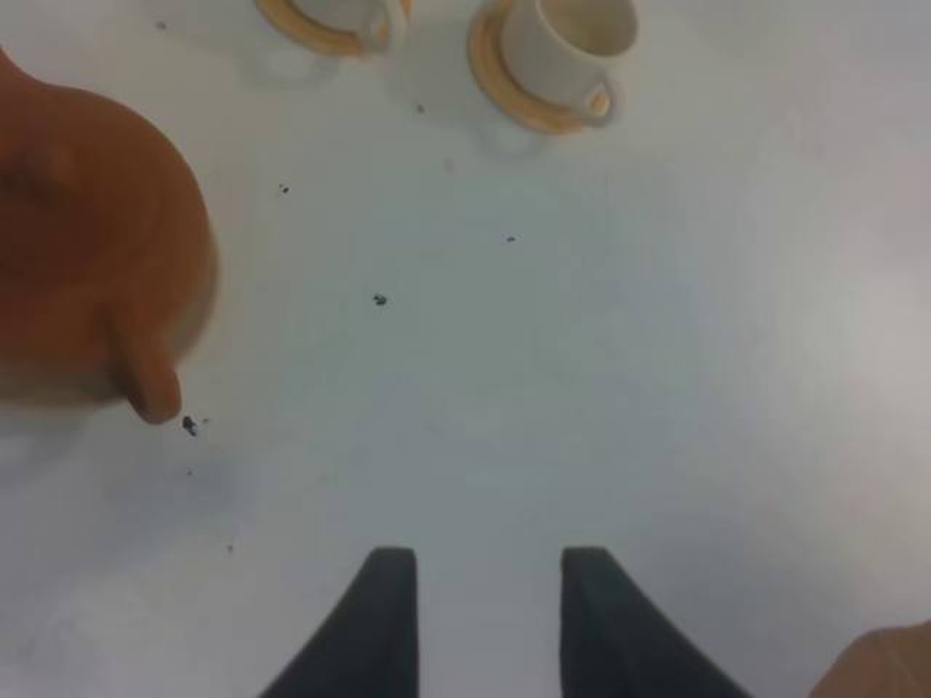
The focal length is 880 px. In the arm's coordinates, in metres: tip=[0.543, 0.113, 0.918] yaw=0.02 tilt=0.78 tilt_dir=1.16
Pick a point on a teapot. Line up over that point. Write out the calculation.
Teapot: at (88, 247)
Going straight down, the gripper lands at: (259, 597)
Error right in the picture ~ -0.062 m
Error up in the picture ~ 0.093 m
Picture right, in the arm's axes = (cos(yaw), sin(yaw)) = (cos(0.02), sin(0.02)) = (1.000, 0.020)
Picture up, in the arm's axes = (-sin(yaw), cos(yaw)) = (-0.020, 1.000)
Move = error right * picture right + error up * picture up = -0.062 * (1.000, 0.020) + 0.093 * (-0.020, 1.000) = (-0.064, 0.092) m
Target = tip + move = (0.543, 0.113) + (-0.064, 0.092) = (0.479, 0.205) m
Distance to move = sqrt((-0.064)**2 + 0.092**2) = 0.112 m
Lined up before moving (within 0.02 m)? 0.112 >= 0.02, so no
